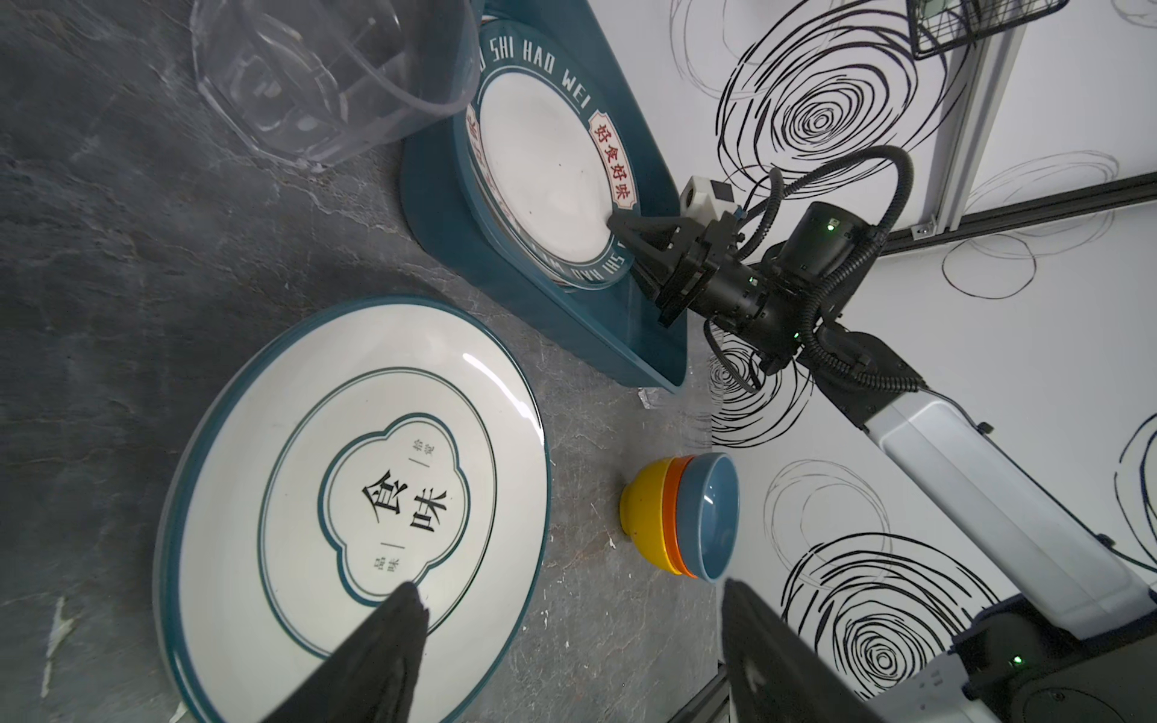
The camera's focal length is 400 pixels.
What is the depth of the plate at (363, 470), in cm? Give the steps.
Real size: about 19.6 cm
Edge pixels: (165, 509), (547, 509)
Apparent size = 547 - 165 = 382 px
Depth = focal length * real size / apparent size = 400 * 19.6 / 382 = 20.5 cm
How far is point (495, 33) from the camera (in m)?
0.296
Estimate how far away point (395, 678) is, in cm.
7.9
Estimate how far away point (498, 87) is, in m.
0.300
